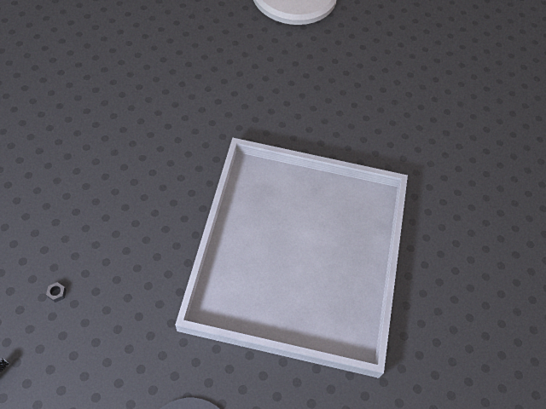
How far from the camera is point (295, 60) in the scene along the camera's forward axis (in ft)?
2.497

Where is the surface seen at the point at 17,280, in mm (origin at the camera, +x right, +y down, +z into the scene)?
(-258, 77, 595)

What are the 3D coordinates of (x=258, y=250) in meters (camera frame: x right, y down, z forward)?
(-0.015, 0.049, 0.625)

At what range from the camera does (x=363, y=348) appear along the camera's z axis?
1.907 feet

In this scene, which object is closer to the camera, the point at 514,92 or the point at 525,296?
the point at 525,296

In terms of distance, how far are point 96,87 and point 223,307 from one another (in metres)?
0.323

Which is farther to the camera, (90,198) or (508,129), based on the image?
(508,129)

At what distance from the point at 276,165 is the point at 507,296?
0.286 metres

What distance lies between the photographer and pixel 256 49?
76.5 cm

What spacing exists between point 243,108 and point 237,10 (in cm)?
16.6

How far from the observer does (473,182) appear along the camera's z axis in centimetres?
68.8

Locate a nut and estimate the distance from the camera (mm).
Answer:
(52, 289), 589 mm

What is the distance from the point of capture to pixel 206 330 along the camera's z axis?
56.2 cm

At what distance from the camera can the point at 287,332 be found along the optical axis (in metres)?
0.584

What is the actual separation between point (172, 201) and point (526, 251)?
0.393 metres

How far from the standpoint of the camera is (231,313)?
0.590m

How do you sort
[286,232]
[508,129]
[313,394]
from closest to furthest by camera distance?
[313,394], [286,232], [508,129]

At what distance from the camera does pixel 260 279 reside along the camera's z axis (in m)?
0.610
